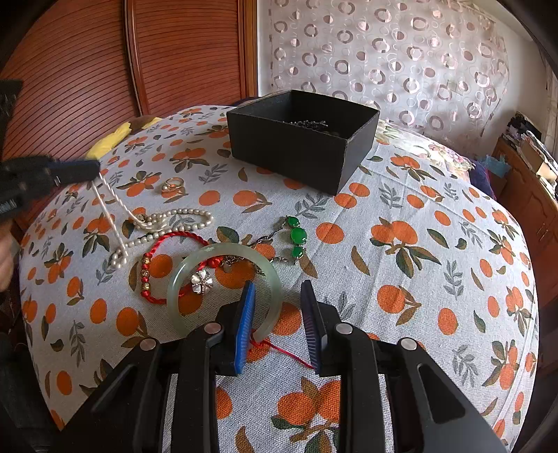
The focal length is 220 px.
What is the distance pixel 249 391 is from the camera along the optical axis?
0.296 feet

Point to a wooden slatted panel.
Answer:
[87,70]

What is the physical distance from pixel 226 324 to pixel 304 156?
0.472ft

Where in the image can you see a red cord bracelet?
[157,244]

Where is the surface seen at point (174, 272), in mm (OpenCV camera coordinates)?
(-68, 24, 129)

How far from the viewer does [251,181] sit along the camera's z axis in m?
0.200

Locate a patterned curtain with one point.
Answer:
[384,52]

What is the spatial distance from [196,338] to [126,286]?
10.1 centimetres

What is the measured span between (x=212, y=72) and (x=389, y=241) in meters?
1.195

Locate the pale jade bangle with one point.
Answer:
(223, 249)

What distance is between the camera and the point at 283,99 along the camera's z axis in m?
0.244

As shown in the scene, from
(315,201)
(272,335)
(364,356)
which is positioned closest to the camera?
(364,356)

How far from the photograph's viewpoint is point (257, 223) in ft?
0.543

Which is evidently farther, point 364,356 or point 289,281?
point 289,281

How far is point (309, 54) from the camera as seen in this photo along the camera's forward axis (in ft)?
4.775

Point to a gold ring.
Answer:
(173, 185)

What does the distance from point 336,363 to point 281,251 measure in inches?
3.64

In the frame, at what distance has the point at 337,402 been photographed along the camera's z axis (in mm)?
85

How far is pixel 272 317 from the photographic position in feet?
0.372

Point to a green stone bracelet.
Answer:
(298, 235)

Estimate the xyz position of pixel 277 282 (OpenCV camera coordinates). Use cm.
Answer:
(0.0, 2.8, 12.5)

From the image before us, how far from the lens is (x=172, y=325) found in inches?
4.43

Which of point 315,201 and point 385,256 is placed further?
point 315,201
